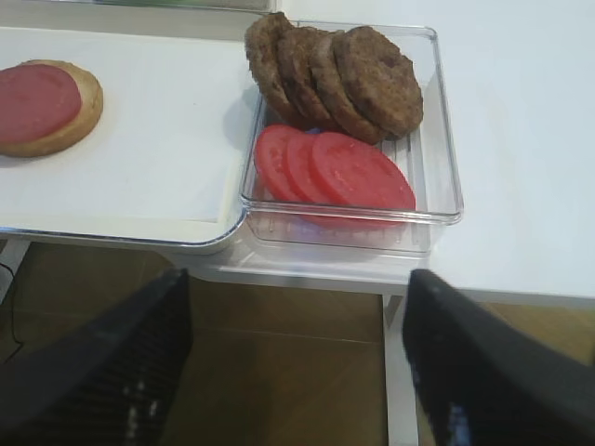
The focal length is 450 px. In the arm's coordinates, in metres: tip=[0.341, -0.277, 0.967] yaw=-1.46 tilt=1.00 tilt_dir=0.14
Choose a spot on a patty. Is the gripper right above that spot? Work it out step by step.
Patty: pixel (381, 84)
Spot straight below the gripper: (309, 419)
Error right in the image: about 0.057 m
Error up in the image: about 0.222 m
Image right, in the arm's axes = (cos(yaw), sin(yaw)) = (cos(-1.46), sin(-1.46)) = (0.111, -0.994)
Image up, in the arm's axes = (-sin(yaw), cos(yaw)) = (0.994, 0.111)
Move = error right * image right + error up * image up = 0.057 * (0.111, -0.994) + 0.222 * (0.994, 0.111) = (0.227, -0.032) m
Target = tip + move = (0.341, -0.277) + (0.227, -0.032) = (0.568, -0.309) m
Length of the move = sqrt(0.227^2 + (-0.032)^2) = 0.229 m
Lined up (within 0.02 m)? 0.229 >= 0.02, so no
